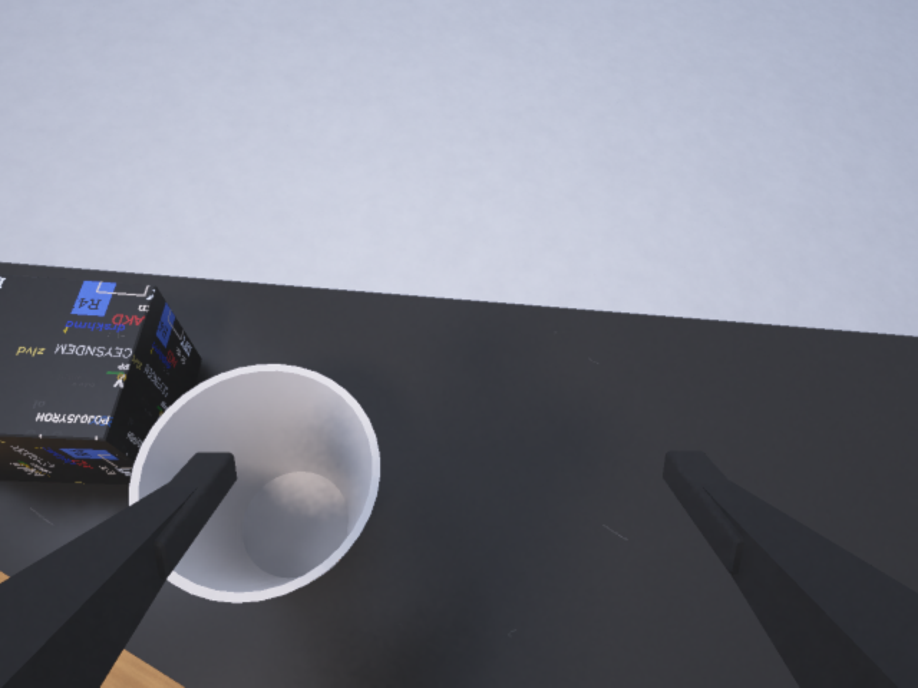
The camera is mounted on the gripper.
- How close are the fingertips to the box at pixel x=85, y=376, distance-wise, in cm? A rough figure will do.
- approx 20 cm
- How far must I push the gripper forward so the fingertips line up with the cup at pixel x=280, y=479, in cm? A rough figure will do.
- Roughly 16 cm.
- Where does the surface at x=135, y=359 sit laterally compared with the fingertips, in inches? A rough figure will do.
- Roughly 6 in left.
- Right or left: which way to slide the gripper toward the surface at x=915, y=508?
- Right, no doubt.
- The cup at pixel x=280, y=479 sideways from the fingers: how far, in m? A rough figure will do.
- It's 0.10 m left.
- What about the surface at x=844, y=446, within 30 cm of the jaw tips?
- No.
